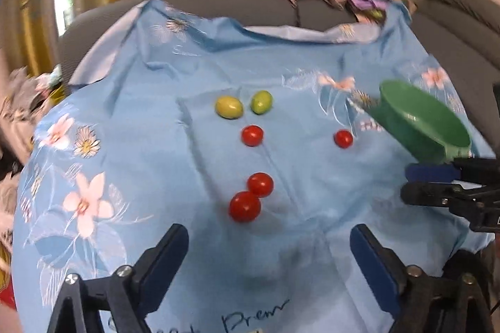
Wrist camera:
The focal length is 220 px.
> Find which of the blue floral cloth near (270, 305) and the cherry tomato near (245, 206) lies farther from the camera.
The cherry tomato
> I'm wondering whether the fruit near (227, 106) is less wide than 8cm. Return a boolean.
True
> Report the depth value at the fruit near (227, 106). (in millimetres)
About 309mm
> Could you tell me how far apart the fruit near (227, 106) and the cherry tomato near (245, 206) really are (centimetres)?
About 17.1cm
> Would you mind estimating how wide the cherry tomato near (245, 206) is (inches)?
About 1.2in
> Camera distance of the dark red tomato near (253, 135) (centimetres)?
About 28.0cm
